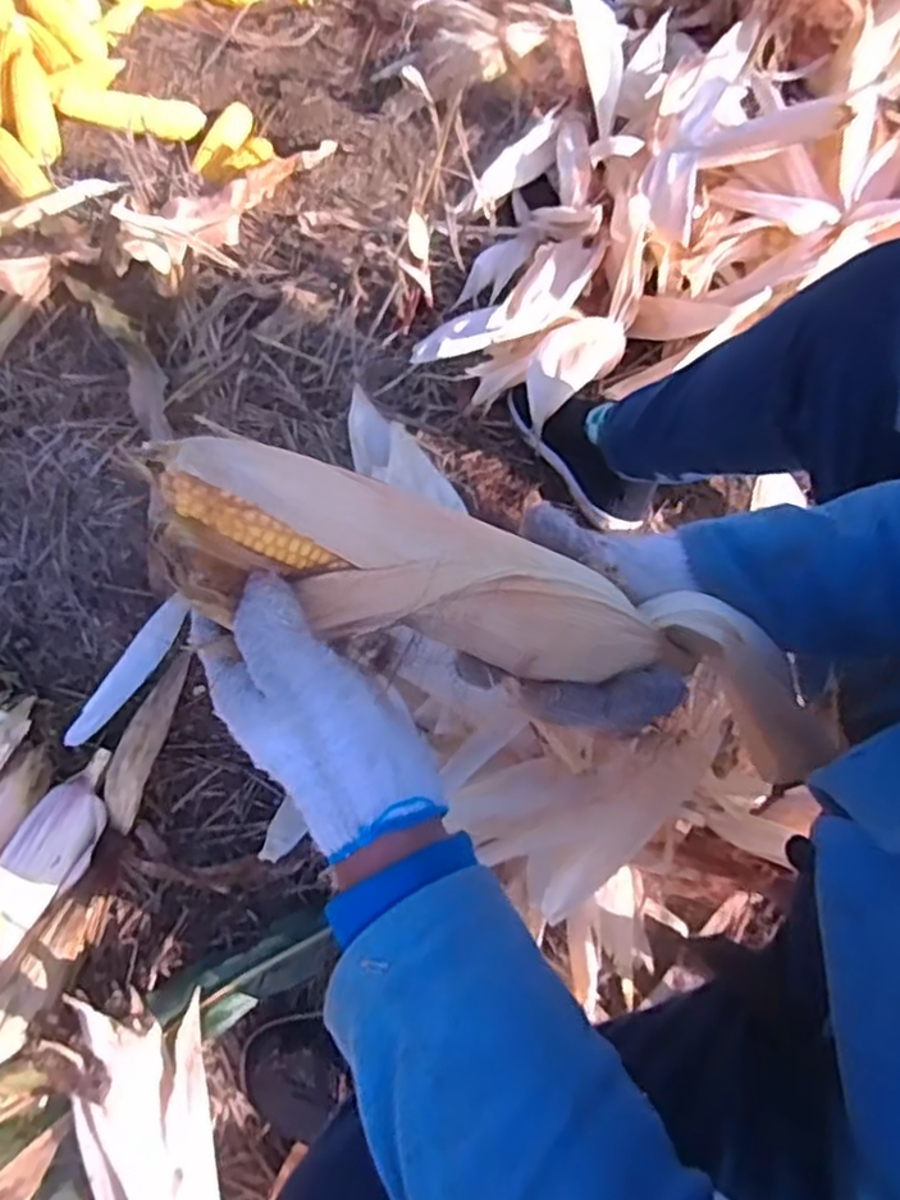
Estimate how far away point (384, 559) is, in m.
0.33
